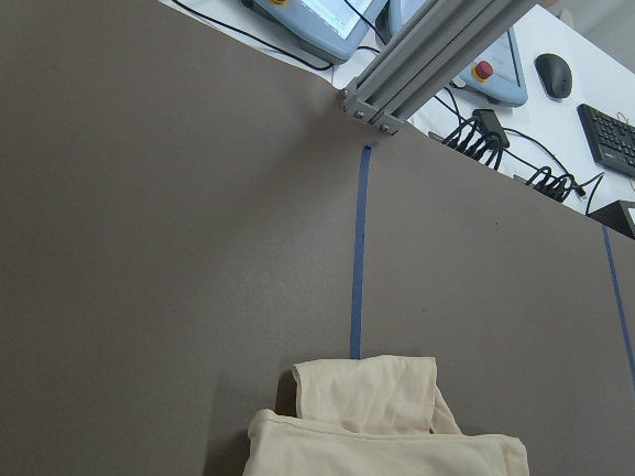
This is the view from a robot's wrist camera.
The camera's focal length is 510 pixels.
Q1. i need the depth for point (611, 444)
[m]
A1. Roughly 0.528 metres.

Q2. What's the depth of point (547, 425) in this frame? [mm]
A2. That's 492 millimetres.

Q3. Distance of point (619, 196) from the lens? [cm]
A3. The depth is 97.3 centimetres.

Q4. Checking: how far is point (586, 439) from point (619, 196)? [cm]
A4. I'd say 62.2 centimetres.

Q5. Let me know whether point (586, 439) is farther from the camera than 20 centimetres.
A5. yes

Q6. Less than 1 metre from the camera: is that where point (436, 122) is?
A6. yes

